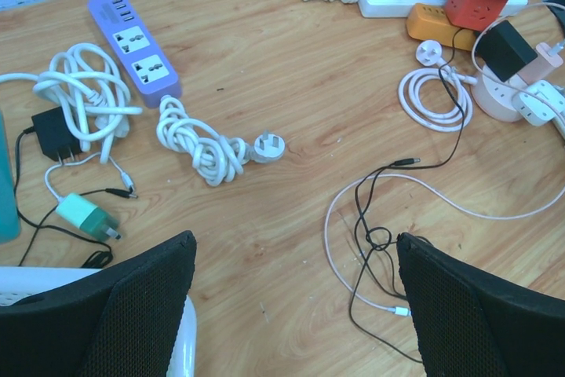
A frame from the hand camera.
**Imagine a barrier running down the left edge of the frame. Which would be nearer to it sideways, the black plug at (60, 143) or the socket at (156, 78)?
[1] the socket [2] the black plug**
2

**If the black plug were slid straight toward the socket, would it move left or right across the image?
[1] left [2] right**
2

**Picture a shutter sliding down over the image from the top. Which gets covered first: the black plug or the socket?
[1] the black plug [2] the socket**
2

**In a top-to-bottom list of what's in the photo, would the socket be placed after the black plug?
[1] no [2] yes**
1

